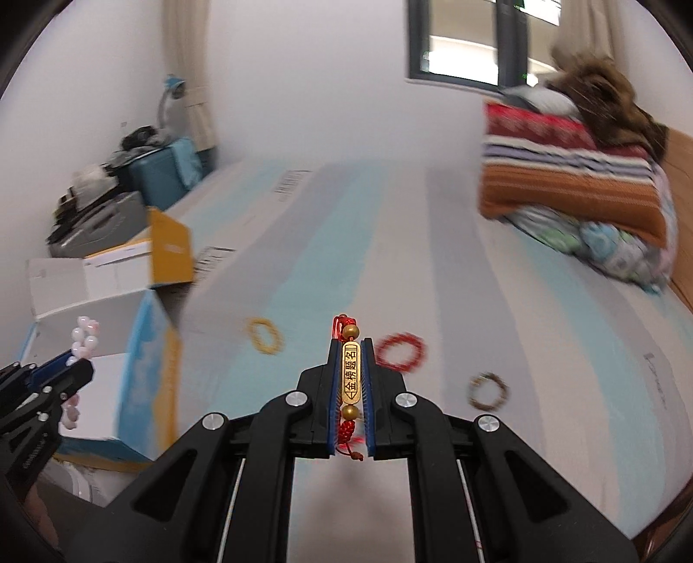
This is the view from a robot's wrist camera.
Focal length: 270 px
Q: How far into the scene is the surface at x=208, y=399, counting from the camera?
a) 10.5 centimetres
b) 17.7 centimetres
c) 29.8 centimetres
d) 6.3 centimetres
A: c
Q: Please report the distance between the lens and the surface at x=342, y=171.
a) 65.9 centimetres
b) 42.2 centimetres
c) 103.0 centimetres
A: c
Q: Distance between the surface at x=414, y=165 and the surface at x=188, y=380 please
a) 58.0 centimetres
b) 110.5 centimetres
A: b
